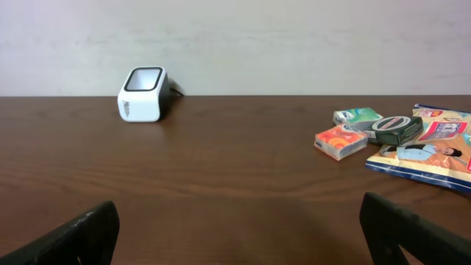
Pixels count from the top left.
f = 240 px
The white barcode scanner at (144, 93) lies at a distance from the orange Kleenex tissue pack at (342, 140) of about 38.1 cm.
The estimated width of the orange Kleenex tissue pack at (342, 140) is 7.5 cm.
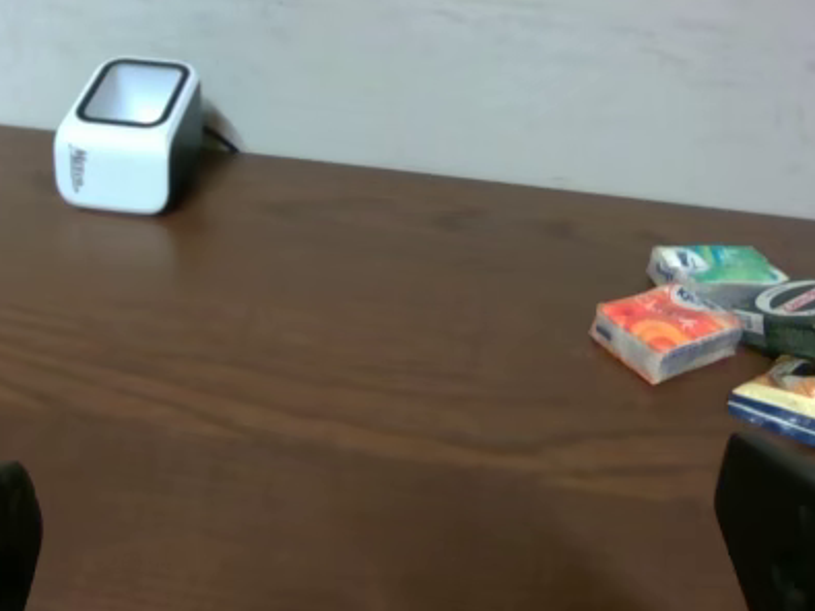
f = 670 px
The orange Kleenex tissue pack at (665, 331) lies at a distance from the white barcode scanner at (128, 139) of about 37.7 cm.
